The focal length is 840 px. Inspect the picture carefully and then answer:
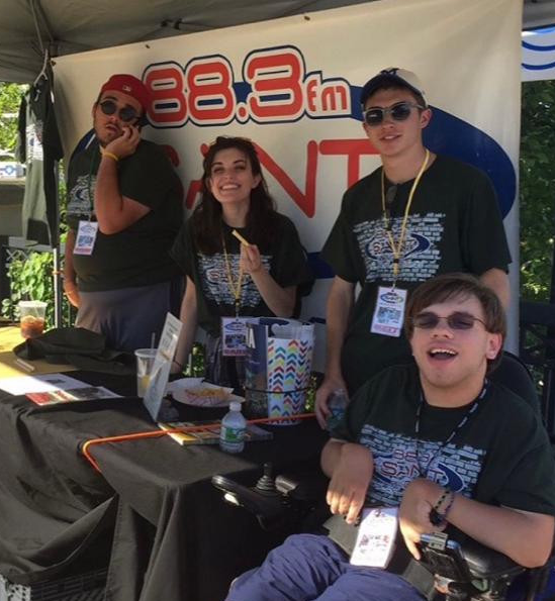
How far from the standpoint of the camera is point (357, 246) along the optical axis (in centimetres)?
258

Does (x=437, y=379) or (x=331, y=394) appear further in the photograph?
(x=331, y=394)

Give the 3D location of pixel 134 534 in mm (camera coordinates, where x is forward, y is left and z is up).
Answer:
(2037, 346, -570)

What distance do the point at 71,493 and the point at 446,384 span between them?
1097 millimetres

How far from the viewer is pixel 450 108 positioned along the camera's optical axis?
2774 mm

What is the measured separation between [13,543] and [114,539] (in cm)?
52

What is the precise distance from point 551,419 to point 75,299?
2305mm

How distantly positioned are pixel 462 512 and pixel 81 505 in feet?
3.60

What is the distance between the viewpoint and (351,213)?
259 cm

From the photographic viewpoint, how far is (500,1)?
2.58 meters

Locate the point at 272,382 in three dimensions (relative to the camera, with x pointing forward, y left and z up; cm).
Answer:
(237, 1, -23)

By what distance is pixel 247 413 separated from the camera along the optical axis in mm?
2450

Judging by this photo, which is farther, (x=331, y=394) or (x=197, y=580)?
(x=331, y=394)

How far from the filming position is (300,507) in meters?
2.09

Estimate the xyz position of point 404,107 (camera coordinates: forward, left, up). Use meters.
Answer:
(2.39, -0.36, 0.55)

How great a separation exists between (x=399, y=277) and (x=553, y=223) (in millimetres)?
3270

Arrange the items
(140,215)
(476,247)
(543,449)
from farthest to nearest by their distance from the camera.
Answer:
(140,215), (476,247), (543,449)

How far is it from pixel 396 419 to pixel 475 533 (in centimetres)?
34

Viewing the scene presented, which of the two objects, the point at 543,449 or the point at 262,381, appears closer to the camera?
the point at 543,449

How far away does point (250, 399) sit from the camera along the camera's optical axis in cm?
244

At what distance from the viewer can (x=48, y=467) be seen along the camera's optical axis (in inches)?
92.0

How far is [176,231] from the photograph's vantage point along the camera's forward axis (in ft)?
11.8

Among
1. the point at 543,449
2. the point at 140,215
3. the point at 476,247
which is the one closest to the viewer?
the point at 543,449
